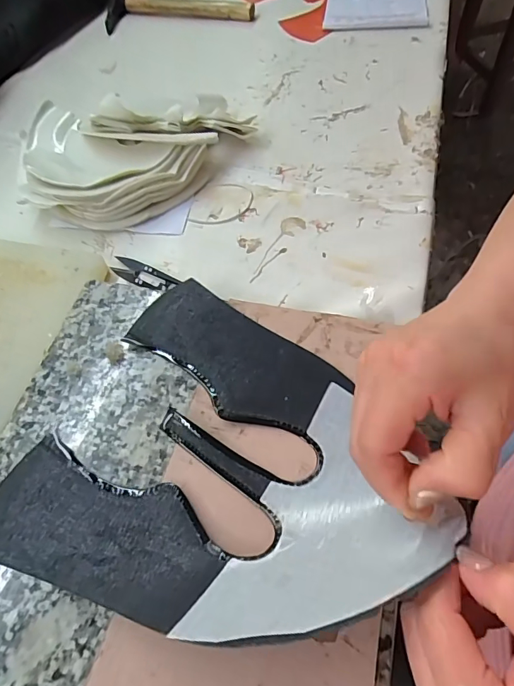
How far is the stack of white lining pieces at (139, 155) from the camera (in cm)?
46.6
